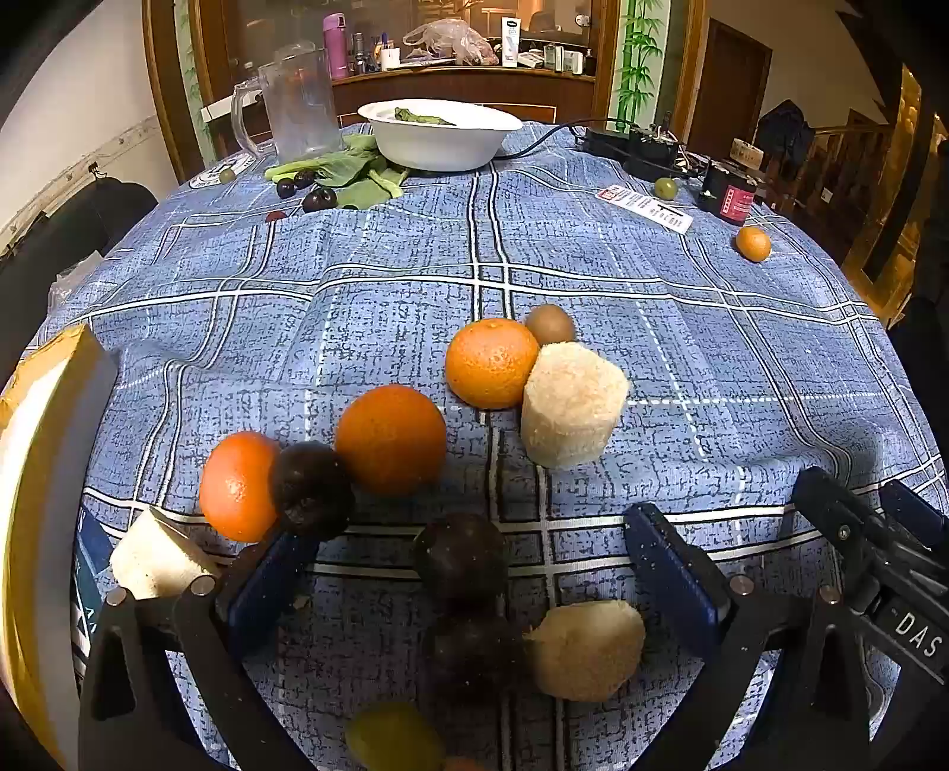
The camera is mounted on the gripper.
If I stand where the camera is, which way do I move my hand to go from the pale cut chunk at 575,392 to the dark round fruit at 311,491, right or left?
Left.
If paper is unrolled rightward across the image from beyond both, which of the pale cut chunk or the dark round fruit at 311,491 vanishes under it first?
The dark round fruit.
